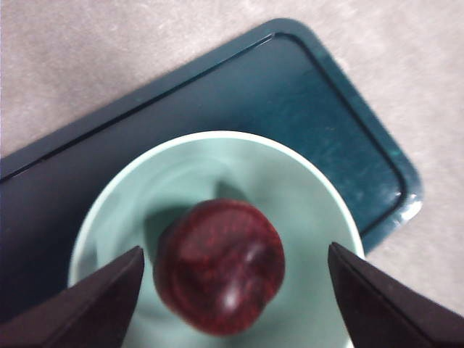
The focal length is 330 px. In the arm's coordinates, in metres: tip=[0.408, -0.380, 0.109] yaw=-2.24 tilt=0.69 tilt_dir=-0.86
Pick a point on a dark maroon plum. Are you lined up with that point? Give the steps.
Dark maroon plum: at (218, 265)
Spot straight below the gripper: (234, 256)
Offset right in the image ≈ -0.007 m
Offset up in the image ≈ -0.003 m
Image right, in the arm's axes = (cos(yaw), sin(yaw)) = (cos(-2.24), sin(-2.24)) = (-0.620, -0.784)
Image up, in the arm's axes = (-sin(yaw), cos(yaw)) = (0.784, -0.620)
Move = offset right · image right + offset up · image up = -0.007 · (-0.620, -0.784) + (-0.003) · (0.784, -0.620) = (0.002, 0.007) m
New position = tip + move = (0.408, -0.380) + (0.002, 0.007) = (0.410, -0.373) m
Length of the move = √(0.002² + 0.007²) = 0.007 m
Lined up (within 0.02 m)? 0.007 < 0.02, so yes
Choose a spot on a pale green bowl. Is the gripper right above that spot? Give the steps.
Pale green bowl: at (304, 196)
Spot straight below the gripper: (234, 256)
Offset right in the image ≈ 0.037 m
Offset up in the image ≈ 0.031 m
Image right, in the arm's axes = (cos(yaw), sin(yaw)) = (cos(-2.24), sin(-2.24)) = (-0.620, -0.784)
Image up, in the arm's axes = (-sin(yaw), cos(yaw)) = (0.784, -0.620)
Move = offset right · image right + offset up · image up = 0.037 · (-0.620, -0.784) + 0.031 · (0.784, -0.620) = (0.001, -0.048) m
New position = tip + move = (0.408, -0.380) + (0.001, -0.048) = (0.409, -0.428) m
Length of the move = √(0.001² + (-0.048)²) = 0.048 m
Lined up (within 0.02 m)? 0.048 ≥ 0.02, so no
